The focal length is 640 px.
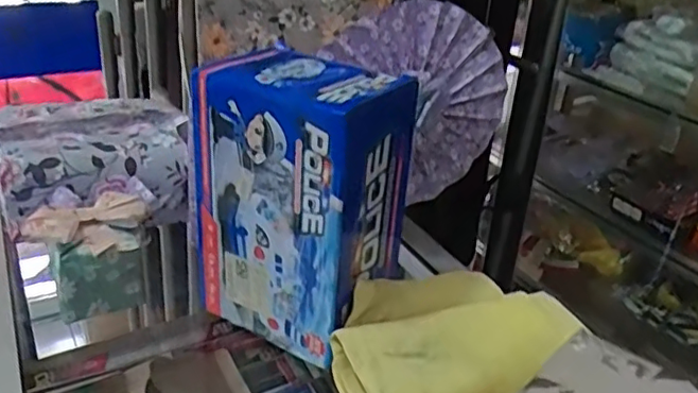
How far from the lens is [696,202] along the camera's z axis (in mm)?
1070

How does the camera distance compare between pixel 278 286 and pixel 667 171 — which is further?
pixel 667 171

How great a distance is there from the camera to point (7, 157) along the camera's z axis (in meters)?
0.487

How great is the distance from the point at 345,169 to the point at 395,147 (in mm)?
60

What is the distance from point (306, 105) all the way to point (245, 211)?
9.1cm

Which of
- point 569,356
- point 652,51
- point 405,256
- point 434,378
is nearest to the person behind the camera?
point 569,356

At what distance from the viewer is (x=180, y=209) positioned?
22.83 inches

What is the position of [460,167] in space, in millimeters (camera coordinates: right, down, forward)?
(101, -26, 578)

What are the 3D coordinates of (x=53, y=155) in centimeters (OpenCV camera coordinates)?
(-23.2, -3.2, 50.0)

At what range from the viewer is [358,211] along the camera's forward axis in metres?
0.400

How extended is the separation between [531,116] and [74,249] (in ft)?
2.646

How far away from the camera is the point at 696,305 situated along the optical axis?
3.929 feet

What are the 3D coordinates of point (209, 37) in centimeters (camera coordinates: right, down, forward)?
(-13.1, -14.9, 60.1)

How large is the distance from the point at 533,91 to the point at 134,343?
28.40 inches

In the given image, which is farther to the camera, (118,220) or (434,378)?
(118,220)

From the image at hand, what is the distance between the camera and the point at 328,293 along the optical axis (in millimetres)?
410

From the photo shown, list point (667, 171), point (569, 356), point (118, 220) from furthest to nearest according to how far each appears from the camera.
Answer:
point (667, 171)
point (118, 220)
point (569, 356)

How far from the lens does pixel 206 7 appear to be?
1.892ft

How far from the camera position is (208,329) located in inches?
29.57

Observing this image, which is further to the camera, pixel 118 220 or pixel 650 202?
pixel 650 202

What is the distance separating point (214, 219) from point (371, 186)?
0.363ft

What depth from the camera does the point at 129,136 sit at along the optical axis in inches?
21.83

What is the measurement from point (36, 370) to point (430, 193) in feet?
1.468
